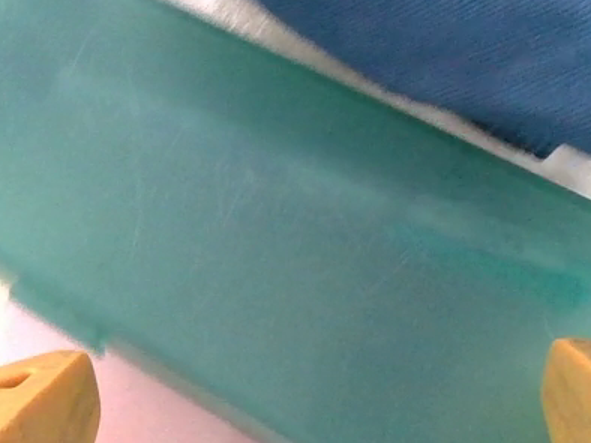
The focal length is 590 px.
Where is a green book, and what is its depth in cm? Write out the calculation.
Position in the image: (257, 251)
Edges: (153, 369), (297, 63)
Apparent span = sqrt((297 - 153)^2 + (369 - 63)^2) = 338 px
Real span ≈ 8.5 cm
Distance = focal length * real span / apparent span = 590 * 8.5 / 338 = 14.8 cm
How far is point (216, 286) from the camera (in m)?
0.145
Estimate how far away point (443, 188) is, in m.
0.145
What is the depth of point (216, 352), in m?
0.142
